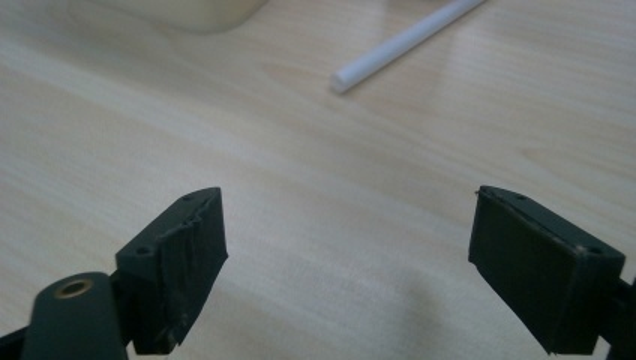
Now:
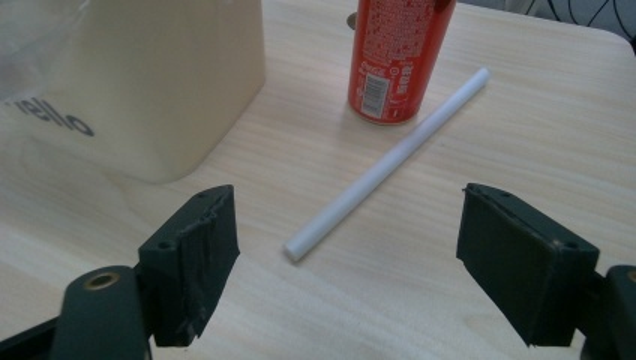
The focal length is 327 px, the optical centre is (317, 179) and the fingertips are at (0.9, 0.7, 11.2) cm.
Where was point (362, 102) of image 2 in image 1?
out of view
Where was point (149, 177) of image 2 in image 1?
[196, 26]
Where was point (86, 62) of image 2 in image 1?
out of view
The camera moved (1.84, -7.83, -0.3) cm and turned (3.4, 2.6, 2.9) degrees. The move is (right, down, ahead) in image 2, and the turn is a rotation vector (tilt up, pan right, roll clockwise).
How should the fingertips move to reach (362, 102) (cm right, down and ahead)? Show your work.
Match in image 1: out of view, so can't triangulate
Estimated depth: about 23.2 cm
Right of the camera = (x - centre x) * depth / focal length = (362 - 317) * 23.2 / 327 = 3.2 cm
Down from the camera = (y - centre y) * depth / focal length = (102 - 179) * 23.2 / 327 = -5.5 cm
From the fingertips = (right, down, depth) - fingertips = (3.2, -5.5, 23.2) - (0.9, 0.7, 11.2) = (2.3, -6.2, 12.0) cm
If I closed now, would that point be between the fingertips? no
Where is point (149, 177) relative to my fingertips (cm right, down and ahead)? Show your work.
Match in image 1: (196, 26)
Lens distortion: small
With the camera's turn undone = (196, 26) rotated by (-3.4, -2.6, -2.9) degrees = (175, 53)
Shift in y = 53 - 177 = -124 px
Pixels from centre = 53 - 179 = -126 px
Depth = (focal length * move down - pixels from centre * move ahead) / shift = (327 * (-7.83) - (-126) * (-0.3)) / (-124) = (-2560.41 - 37.8) / (-124) = -2598.21 / (-124) = 21.0 cm
Right of the camera = (x - centre x) * depth / focal length = (149 - 317) * 21.0 / 327 = -10.8 cm
Down from the camera = (y - centre y) * depth / focal length = (177 - 179) * 21.0 / 327 = -0.1 cm
From the fingertips = (right, down, depth) - fingertips = (-10.8, -0.1, 21.0) - (0.9, 0.7, 11.2) = (-11.7, -0.8, 9.8) cm
If I closed now, would that point be between the fingertips? no
